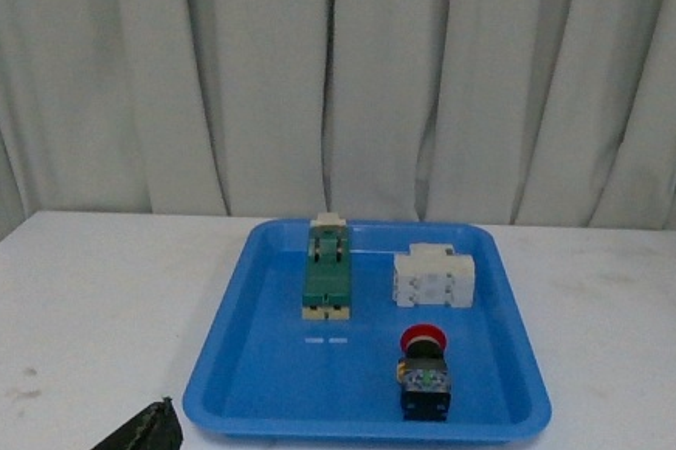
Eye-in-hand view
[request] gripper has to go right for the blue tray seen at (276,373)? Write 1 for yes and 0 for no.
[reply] 0
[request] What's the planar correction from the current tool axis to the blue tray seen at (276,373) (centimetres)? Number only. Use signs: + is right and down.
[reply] -8.0, 25.5
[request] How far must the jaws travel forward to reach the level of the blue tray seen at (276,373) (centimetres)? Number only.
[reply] 32.6
